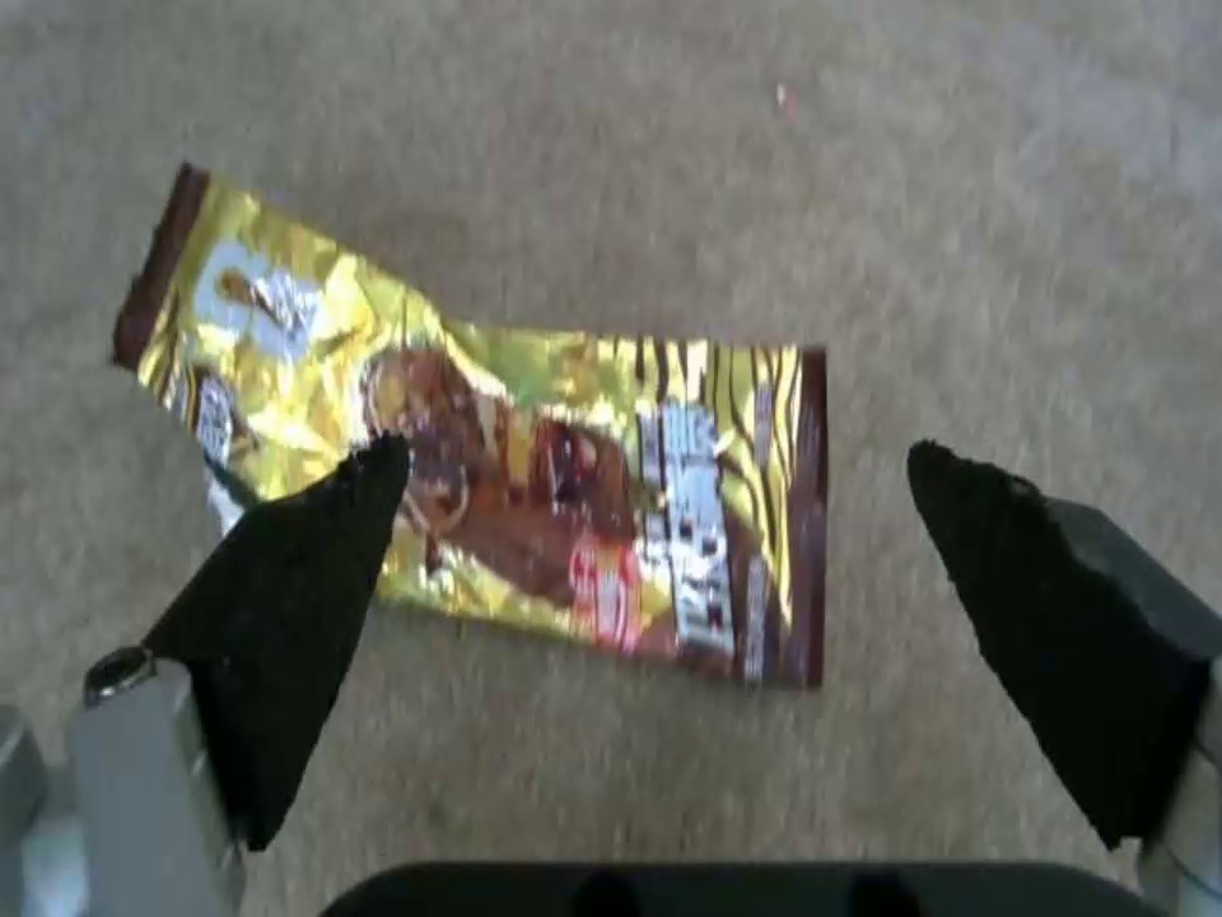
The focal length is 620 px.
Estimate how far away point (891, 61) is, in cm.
31.6
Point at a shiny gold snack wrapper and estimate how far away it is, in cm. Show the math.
Pixel: (618, 494)
Edge pixels: (115, 334), (825, 540)
Size in the image = √((825 - 115)² + (540 - 334)²) = 739 px
Actual size ≈ 20.6 cm
Depth = focal length × actual size / size in the image = 620 × 20.6 / 739 = 17.3 cm
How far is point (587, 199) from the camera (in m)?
0.258
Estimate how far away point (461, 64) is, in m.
0.288
